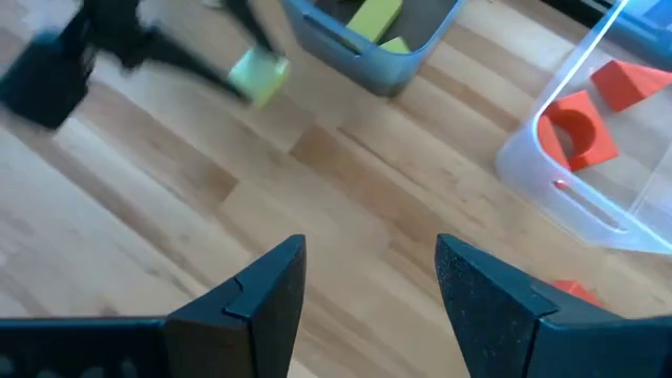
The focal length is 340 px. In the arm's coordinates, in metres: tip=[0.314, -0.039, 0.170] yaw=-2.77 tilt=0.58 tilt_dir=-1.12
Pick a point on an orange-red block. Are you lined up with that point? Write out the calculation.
Orange-red block: pixel (626, 82)
Going straight down, the gripper lands at: (365, 259)
Offset right in the picture: about 0.222 m
Offset up in the picture: about 0.148 m
Picture right, in the arm's axes = (cos(yaw), sin(yaw)) = (cos(-2.77), sin(-2.77)) = (-0.932, -0.363)
Picture up, in the arm's axes = (-sin(yaw), cos(yaw)) = (0.363, -0.932)
Move = offset right * picture right + offset up * picture up = 0.222 * (-0.932, -0.363) + 0.148 * (0.363, -0.932) = (-0.153, -0.219) m
New position = tip + move = (0.314, -0.039) + (-0.153, -0.219) = (0.161, -0.258) m
Distance to move = sqrt((-0.153)^2 + (-0.219)^2) = 0.267 m
Lined up (within 0.02 m)? 0.267 >= 0.02, so no
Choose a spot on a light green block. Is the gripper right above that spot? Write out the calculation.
Light green block: pixel (259, 72)
Going straight down, the gripper lands at: (365, 259)
Offset right in the picture: about -0.070 m
Offset up in the picture: about 0.117 m
Picture right, in the arm's axes = (cos(yaw), sin(yaw)) = (cos(-2.77), sin(-2.77)) = (-0.932, -0.363)
Picture up, in the arm's axes = (-sin(yaw), cos(yaw)) = (0.363, -0.932)
Move = offset right * picture right + offset up * picture up = -0.070 * (-0.932, -0.363) + 0.117 * (0.363, -0.932) = (0.108, -0.084) m
New position = tip + move = (0.314, -0.039) + (0.108, -0.084) = (0.422, -0.123) m
Distance to move = sqrt(0.108^2 + (-0.084)^2) = 0.137 m
Lined up (within 0.02 m)? 0.137 >= 0.02, so no
